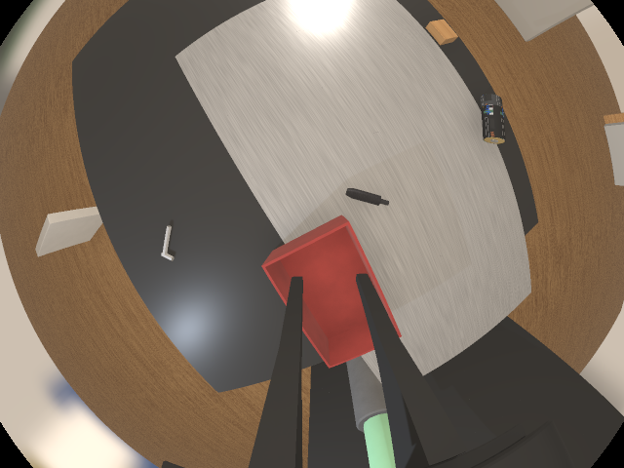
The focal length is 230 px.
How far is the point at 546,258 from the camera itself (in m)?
0.895

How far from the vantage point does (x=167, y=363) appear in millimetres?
1064

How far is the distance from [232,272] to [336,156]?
0.183m

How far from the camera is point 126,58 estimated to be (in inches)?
8.01

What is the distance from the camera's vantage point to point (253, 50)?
0.692 feet

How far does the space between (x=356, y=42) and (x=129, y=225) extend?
0.396m

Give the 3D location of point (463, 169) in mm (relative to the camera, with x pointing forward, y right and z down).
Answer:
(234, 191, -82)

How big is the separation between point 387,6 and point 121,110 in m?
0.422

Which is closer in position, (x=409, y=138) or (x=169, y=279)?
(x=409, y=138)

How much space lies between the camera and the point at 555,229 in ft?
2.817

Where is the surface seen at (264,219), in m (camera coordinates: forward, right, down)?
(0.251, -0.053, -0.016)

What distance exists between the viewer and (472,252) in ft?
0.831

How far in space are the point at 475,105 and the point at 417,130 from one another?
110 mm

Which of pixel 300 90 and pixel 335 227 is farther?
pixel 300 90

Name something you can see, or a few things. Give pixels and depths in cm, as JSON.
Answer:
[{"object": "battery", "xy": [492, 119], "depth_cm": 19.3}, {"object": "hex key", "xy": [167, 244], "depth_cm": 25.4}, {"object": "plug", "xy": [366, 197], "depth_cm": 23.3}, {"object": "block", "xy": [442, 31], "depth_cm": 18.1}, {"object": "bin", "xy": [329, 289], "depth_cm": 26.1}]

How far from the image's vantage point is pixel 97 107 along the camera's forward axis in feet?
0.718

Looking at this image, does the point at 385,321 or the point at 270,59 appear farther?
the point at 270,59

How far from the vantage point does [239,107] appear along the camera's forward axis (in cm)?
22.7
